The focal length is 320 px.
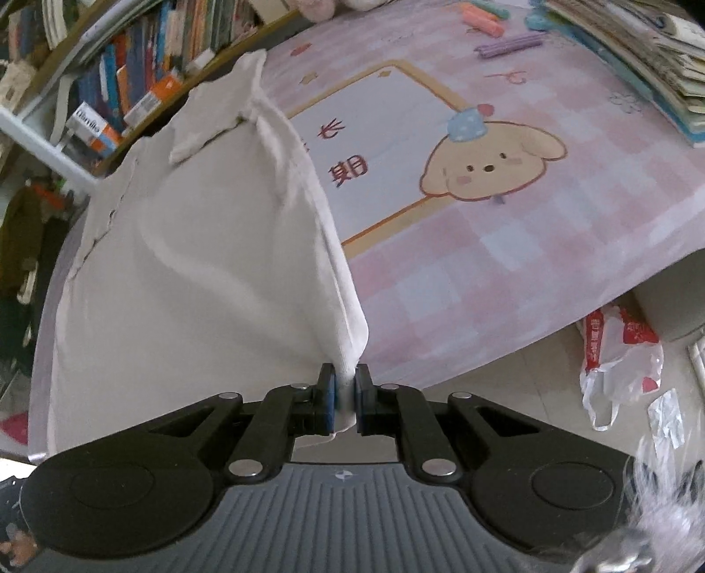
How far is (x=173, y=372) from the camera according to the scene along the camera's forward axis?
0.758 feet

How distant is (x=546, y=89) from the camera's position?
0.613 feet

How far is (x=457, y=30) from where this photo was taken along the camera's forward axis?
0.27 m

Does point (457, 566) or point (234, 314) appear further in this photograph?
point (234, 314)

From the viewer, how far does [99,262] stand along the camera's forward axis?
1.330 feet

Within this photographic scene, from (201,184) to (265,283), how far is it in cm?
18.3

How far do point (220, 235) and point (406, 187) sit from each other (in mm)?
160

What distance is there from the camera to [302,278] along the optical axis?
0.665 feet

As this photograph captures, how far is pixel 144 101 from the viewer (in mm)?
513

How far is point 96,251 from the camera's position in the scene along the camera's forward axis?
0.43 metres

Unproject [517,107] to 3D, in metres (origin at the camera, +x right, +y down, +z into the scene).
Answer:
(0.133, -0.140, 0.192)

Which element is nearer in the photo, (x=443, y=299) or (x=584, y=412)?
(x=443, y=299)

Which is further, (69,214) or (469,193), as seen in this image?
(69,214)

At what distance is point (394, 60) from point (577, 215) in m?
0.26

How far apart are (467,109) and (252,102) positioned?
0.26m

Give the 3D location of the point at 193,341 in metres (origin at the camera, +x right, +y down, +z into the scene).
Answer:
(-0.113, 0.036, 0.233)

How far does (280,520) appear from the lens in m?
0.04

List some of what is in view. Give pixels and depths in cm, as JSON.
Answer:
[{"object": "bedsheet", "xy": [506, 247], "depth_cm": 16.0}]
